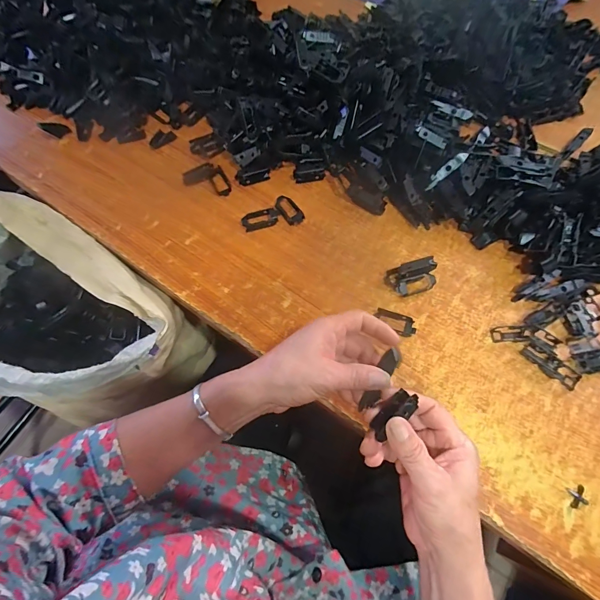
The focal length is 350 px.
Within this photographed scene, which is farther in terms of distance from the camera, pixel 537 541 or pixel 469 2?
pixel 469 2

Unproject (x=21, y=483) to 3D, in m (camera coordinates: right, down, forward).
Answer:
(-0.211, 0.139, 0.264)

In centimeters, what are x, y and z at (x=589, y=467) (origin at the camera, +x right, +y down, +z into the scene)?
(29.2, 16.9, 35.2)

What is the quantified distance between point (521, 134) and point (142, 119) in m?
0.592

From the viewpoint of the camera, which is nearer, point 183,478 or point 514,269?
point 183,478

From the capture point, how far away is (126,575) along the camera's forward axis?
0.627ft

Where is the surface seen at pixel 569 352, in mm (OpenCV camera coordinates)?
(308, 60, 399)

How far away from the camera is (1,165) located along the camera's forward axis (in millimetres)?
525

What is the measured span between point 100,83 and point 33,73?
13.3cm

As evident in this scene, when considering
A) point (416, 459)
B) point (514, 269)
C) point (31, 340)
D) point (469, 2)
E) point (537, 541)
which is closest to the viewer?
point (416, 459)

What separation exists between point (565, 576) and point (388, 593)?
17.0 cm

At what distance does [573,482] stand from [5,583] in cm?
45.8

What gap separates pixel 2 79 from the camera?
58.2 centimetres

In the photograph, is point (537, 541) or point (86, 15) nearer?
point (537, 541)

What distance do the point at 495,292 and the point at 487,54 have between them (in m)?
0.390

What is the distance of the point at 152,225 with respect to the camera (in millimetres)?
475

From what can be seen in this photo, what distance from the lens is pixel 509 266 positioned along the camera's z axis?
0.452 m

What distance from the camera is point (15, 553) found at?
8.53 inches

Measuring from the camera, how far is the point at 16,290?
59.9 cm

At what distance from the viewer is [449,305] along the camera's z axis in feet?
1.405

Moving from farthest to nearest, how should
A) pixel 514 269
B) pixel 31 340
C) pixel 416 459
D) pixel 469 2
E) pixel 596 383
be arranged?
pixel 469 2 → pixel 31 340 → pixel 514 269 → pixel 596 383 → pixel 416 459

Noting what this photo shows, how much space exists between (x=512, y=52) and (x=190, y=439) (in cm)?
71.5

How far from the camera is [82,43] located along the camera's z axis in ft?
1.822
